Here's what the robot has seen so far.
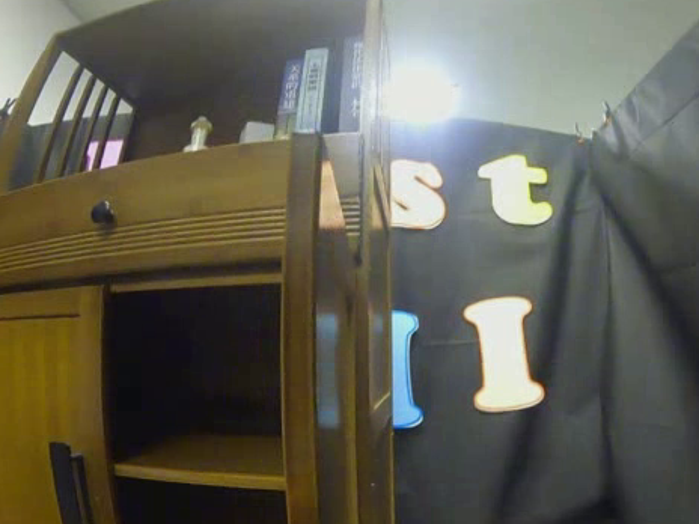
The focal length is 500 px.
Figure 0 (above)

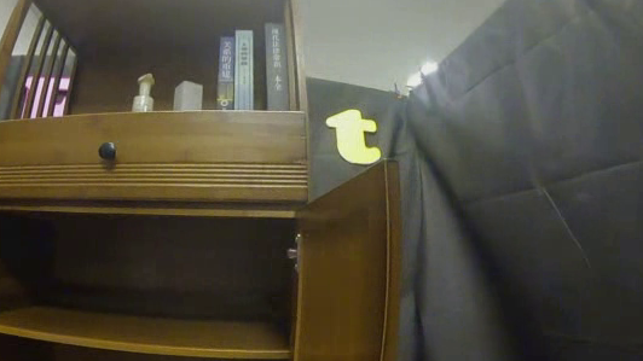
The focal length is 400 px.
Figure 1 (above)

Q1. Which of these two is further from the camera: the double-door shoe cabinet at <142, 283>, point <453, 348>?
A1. Point <453, 348>.

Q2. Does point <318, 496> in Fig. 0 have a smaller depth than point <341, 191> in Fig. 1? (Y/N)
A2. Y.

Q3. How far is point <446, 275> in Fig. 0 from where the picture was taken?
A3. 1.219 m.

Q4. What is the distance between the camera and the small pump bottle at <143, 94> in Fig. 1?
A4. 0.777 m.

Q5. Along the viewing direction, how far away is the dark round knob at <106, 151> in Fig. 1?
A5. 0.480 m.

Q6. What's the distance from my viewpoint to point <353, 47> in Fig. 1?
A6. 2.161 m.

